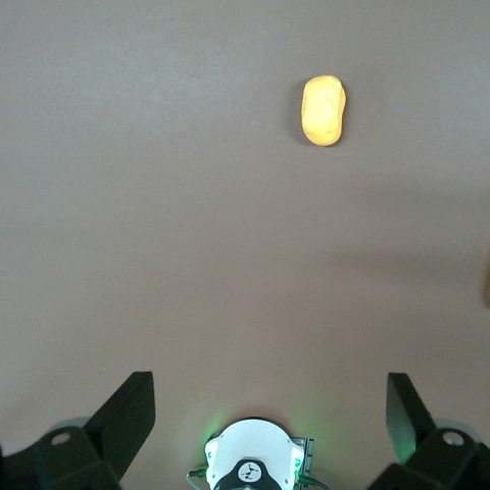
**I need to line up with the potato at <324, 97>. How far sideways (cm)? Round it. Reply in plain English.**
For the fingers to line up with the potato at <324, 97>, the hand should shift 5 cm to the right.

**wrist cam says up or down from the tool axis for the potato at <324, 97>? Reply in plain English.**
The gripper, to aim squarely at the potato at <324, 97>, must move in the image up.

